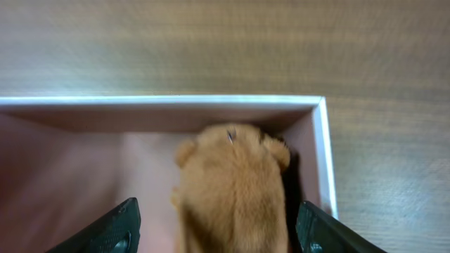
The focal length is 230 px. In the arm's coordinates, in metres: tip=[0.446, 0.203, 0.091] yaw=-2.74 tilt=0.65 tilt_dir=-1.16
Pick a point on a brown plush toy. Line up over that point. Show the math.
Brown plush toy: pixel (228, 197)
Going straight down, the gripper lands at: (222, 204)
Offset right in the image: about 0.003 m
Offset up in the image: about 0.003 m
Image right, in the arm's axes = (cos(yaw), sin(yaw)) = (cos(-2.74), sin(-2.74)) = (-0.920, -0.391)
Image up, in the arm's axes = (-sin(yaw), cos(yaw)) = (0.391, -0.920)
Move = offset right * image right + offset up * image up = 0.003 * (-0.920, -0.391) + 0.003 * (0.391, -0.920) = (-0.002, -0.004) m
Target = tip + move = (0.446, 0.203) + (-0.002, -0.004) = (0.444, 0.199) m
Distance to move = sqrt((-0.002)^2 + (-0.004)^2) = 0.004 m
Lined up to begin with (within 0.02 m)? 0.004 < 0.02, so yes
